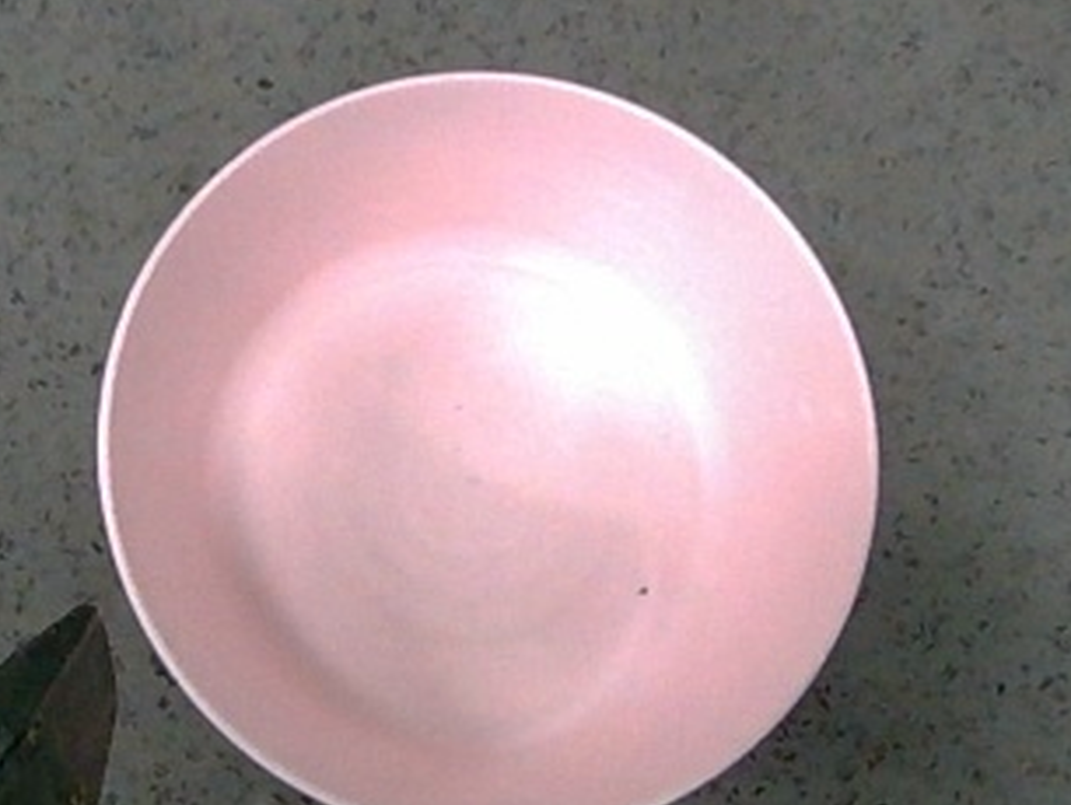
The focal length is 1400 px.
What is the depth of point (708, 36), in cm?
29.4
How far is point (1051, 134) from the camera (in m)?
0.30
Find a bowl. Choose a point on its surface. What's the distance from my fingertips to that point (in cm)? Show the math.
Where the fingertips would meet: pixel (658, 645), depth ~ 10.0 cm
Bowl: pixel (477, 456), depth ~ 25.7 cm
Ahead = object depth - fingertip depth = 25.7 - 10.0 = 15.7 cm
Right of the fingertips ~ -2.1 cm
Down from the fingertips ~ 0.0 cm
Distance = sqrt(ahead**2 + right**2 + down**2) = sqrt(15.7**2 + (-2.1)**2 + 0.0**2) = 15.8 cm
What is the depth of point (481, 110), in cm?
23.6
